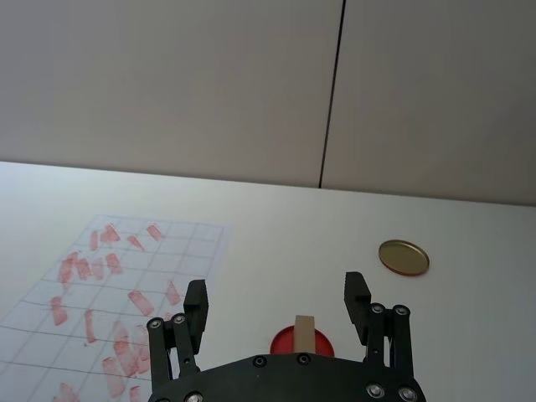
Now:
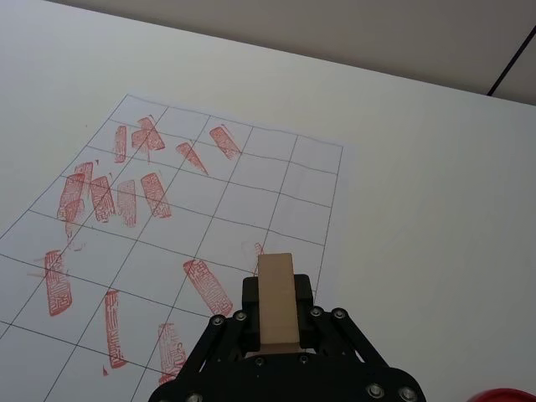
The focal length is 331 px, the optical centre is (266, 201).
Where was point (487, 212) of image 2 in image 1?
[300, 250]
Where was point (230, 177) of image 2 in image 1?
[156, 250]
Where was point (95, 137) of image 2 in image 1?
[79, 239]
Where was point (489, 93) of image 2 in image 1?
[319, 186]
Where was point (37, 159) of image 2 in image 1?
[44, 254]
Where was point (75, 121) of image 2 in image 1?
[67, 231]
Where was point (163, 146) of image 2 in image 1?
[119, 239]
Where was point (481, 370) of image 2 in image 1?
[281, 321]
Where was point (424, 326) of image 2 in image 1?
[254, 306]
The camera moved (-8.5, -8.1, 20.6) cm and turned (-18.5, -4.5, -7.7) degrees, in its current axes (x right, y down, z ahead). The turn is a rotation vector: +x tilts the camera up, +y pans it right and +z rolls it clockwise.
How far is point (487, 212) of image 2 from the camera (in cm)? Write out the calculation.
Match in image 1: (300, 250)
Lens distortion: small
Without the rotation = (300, 250) rotated by (18.5, 4.5, 7.7) degrees = (327, 148)
Parallax in x = 327 - 487 = -160 px
Pixels from centre = 327 - 266 = 61 px
Depth = (focal length * move right - pixels from centre * move ahead) / parallax = (331 * (-8.5) - 61 * 20.6) / (-160) = (-2813.5 - 1256.6) / (-160) = -4070.1 / (-160) = 25.4 cm
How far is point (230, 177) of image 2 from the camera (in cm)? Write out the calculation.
Match in image 1: (156, 250)
Lens distortion: small
Without the rotation = (156, 250) rotated by (18.5, 4.5, 7.7) degrees = (185, 129)
Parallax in y = 129 - 177 = -48 px
Pixels from centre = 129 - 201 = -72 px
Depth = (focal length * move down - pixels from centre * move ahead) / parallax = (331 * (-8.1) - (-72) * 20.6) / (-48) = (-2681.1 - (-1483.2)) / (-48) = -1197.9 / (-48) = 25.0 cm
